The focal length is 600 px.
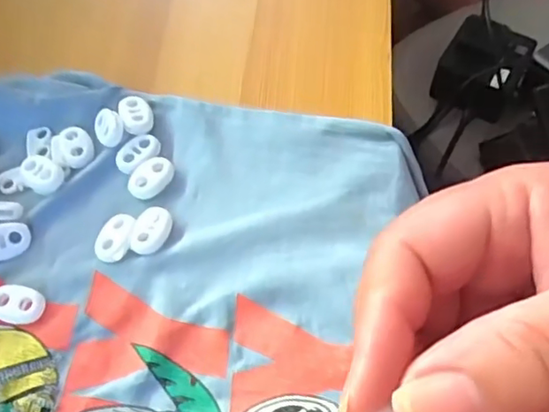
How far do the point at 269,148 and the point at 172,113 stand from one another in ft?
0.172

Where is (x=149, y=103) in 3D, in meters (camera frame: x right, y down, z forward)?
(-0.061, -0.050, 0.292)

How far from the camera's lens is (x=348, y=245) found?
0.814 feet

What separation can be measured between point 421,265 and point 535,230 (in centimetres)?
2.8

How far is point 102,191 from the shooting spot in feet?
0.890

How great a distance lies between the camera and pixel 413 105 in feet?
1.969

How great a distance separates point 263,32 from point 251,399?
0.725 ft

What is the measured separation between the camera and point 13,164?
0.928 ft

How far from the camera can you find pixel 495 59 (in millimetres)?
558

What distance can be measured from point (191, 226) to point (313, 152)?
65mm

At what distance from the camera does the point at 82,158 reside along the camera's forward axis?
0.278 metres

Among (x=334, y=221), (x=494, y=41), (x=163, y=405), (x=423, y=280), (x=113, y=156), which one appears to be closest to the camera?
(x=423, y=280)

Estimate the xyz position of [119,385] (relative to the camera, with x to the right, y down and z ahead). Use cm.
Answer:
(-5.9, 6.8, 22.5)

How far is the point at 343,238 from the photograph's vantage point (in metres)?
0.250

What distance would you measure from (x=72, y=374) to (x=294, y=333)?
0.088 metres

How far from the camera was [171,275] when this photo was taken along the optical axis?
9.74 inches

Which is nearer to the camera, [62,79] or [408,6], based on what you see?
[62,79]

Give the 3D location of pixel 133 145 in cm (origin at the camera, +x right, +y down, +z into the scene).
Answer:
(-6.5, -2.8, 27.8)

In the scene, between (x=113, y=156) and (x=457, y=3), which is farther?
(x=457, y=3)

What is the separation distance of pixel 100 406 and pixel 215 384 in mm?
44

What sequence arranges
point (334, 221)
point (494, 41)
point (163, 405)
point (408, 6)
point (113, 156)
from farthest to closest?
point (408, 6) → point (494, 41) → point (113, 156) → point (334, 221) → point (163, 405)

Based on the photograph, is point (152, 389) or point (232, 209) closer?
point (152, 389)

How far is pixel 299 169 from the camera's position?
0.272 metres
